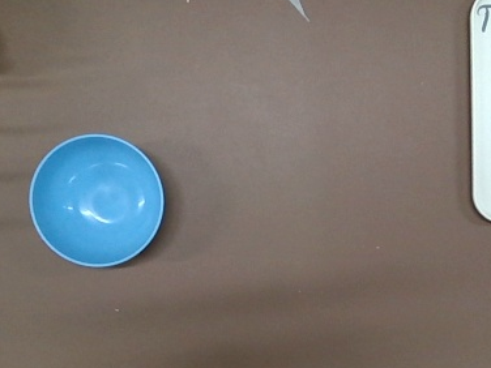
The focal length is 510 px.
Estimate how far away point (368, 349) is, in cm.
57.8
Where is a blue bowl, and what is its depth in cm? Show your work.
Pixel: (94, 189)
Endpoints: (30, 200), (163, 200)
Apparent size = 163 - 30 = 133 px
Real size ~ 13.3 cm
Distance from the camera = focal length * real size / apparent size = 510 * 13.3 / 133 = 51.0 cm
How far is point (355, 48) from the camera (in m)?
0.561
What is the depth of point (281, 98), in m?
0.561
